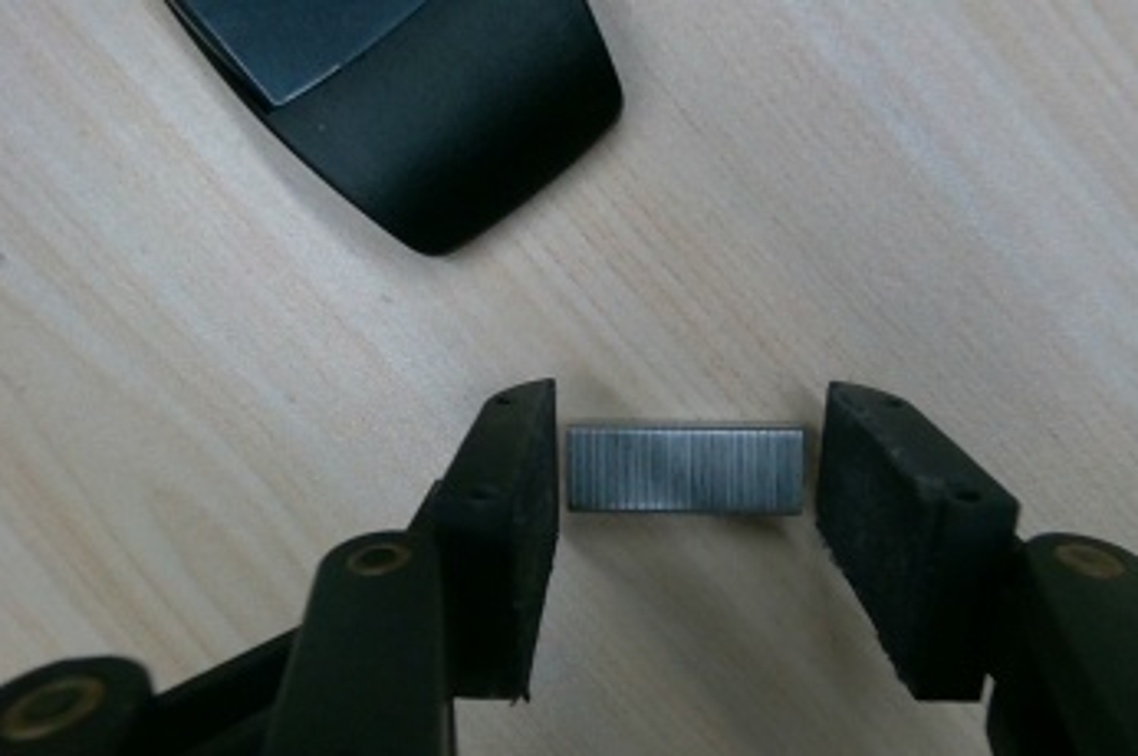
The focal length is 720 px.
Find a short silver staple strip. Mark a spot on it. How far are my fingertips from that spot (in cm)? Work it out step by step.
Where the fingertips would meet: pixel (687, 435), depth ≈ 11.2 cm
Short silver staple strip: pixel (725, 468), depth ≈ 9.1 cm
Ahead = object depth − fingertip depth = 9.1 − 11.2 = -2.1 cm
Right of the fingertips ≈ 0.3 cm
Down from the fingertips ≈ 0.3 cm
Distance = √(ahead² + right² + down²) = √((-2.1)² + 0.3² + 0.3²) = 2.1 cm
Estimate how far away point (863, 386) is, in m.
0.111
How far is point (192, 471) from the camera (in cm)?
11.8
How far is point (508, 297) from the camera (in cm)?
11.3
